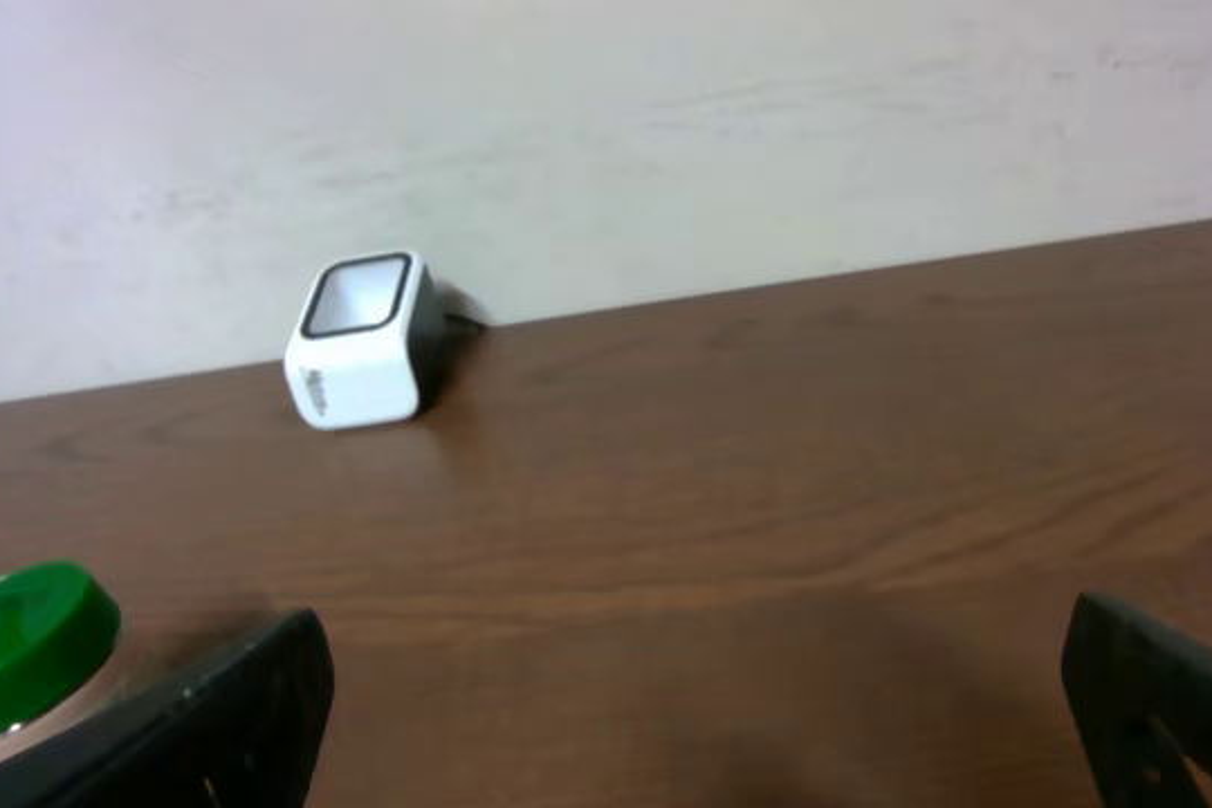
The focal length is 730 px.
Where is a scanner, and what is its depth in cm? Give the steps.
Pixel: (362, 337)
Endpoints: (286, 355), (448, 328)
Apparent span = √((448 - 286)² + (355 - 328)²) = 164 px
Physical span ≈ 11.6 cm
Distance from the camera = focal length · physical span / apparent span = 730 · 11.6 / 164 = 51.6 cm
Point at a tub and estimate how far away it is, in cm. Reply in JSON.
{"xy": [32, 629], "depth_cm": 24.8}
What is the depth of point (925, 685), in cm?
26.5
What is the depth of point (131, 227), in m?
0.575
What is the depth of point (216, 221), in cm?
57.2
